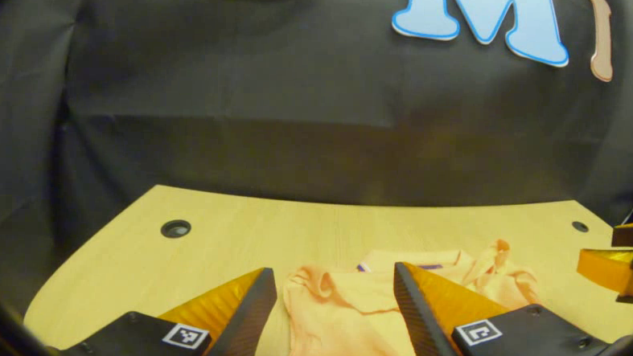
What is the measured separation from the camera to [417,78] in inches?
15.51

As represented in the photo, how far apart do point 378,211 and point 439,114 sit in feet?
0.79

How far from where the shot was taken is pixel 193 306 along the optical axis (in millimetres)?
93

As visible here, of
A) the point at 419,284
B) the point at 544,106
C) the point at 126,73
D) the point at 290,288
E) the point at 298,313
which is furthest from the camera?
the point at 126,73

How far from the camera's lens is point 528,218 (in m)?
0.43

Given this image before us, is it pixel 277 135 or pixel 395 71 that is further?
pixel 277 135

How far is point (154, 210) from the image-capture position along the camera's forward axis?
0.44 m

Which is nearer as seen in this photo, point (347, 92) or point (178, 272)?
point (178, 272)

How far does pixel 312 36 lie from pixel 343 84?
0.12 meters

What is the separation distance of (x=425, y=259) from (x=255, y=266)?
0.829ft

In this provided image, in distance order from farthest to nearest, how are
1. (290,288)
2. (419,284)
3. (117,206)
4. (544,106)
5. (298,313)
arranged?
(117,206) > (544,106) > (290,288) > (298,313) > (419,284)

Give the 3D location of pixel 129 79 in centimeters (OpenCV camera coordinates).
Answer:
(-46.4, -25.5, 46.2)

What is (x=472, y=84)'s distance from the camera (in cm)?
37.5

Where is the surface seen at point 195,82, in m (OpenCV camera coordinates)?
(-0.253, -0.215, 0.451)

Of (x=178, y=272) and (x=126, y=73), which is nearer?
(x=178, y=272)

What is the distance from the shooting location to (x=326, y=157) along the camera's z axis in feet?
1.58

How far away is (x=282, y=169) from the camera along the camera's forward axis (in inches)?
19.91

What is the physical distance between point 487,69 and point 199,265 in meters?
0.60

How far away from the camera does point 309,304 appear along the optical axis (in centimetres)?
27.9

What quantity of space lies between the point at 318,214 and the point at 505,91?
0.45 m

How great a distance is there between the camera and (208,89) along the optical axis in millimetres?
455

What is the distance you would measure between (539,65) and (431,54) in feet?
0.83

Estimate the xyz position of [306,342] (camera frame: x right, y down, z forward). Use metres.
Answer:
(-0.015, 0.203, 0.225)
